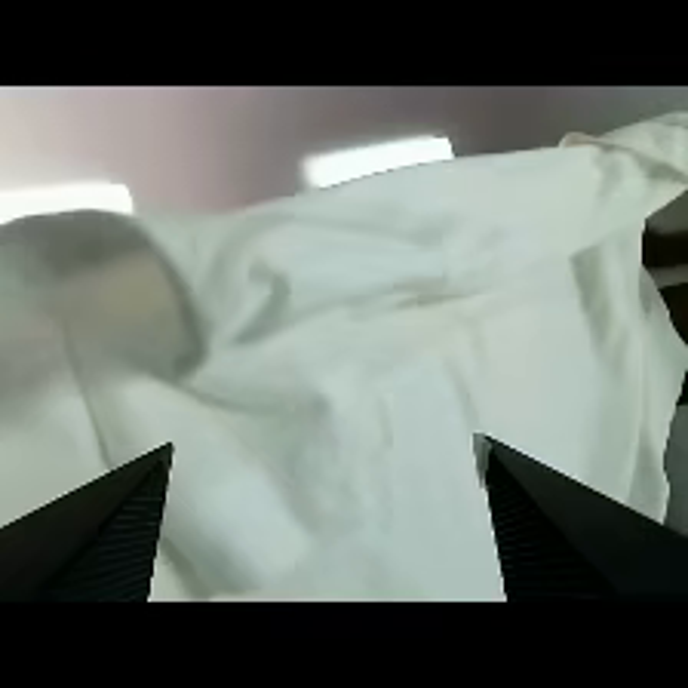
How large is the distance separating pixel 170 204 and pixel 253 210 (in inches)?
1.58

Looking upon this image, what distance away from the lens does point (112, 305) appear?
0.848ft

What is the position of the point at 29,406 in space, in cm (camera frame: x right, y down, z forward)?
(-9.4, 1.7, 23.9)

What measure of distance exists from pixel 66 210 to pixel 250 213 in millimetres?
81

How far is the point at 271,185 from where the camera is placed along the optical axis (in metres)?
0.32

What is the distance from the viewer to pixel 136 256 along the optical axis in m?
0.27

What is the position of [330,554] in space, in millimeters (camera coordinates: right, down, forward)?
(4, 93, 345)

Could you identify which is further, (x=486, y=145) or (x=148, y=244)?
(x=486, y=145)

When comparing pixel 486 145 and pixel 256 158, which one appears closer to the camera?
pixel 256 158

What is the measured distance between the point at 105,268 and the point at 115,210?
22mm

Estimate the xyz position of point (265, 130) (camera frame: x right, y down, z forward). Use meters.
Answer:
(-0.023, -0.096, 0.315)

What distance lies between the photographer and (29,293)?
0.24m

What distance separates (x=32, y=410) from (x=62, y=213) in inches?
2.61

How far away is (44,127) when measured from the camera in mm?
246

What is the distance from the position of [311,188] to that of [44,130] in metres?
0.12

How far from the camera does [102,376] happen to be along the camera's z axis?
254 millimetres

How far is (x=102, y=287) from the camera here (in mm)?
256

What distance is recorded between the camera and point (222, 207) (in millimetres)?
296

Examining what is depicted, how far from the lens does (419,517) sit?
37.0 centimetres
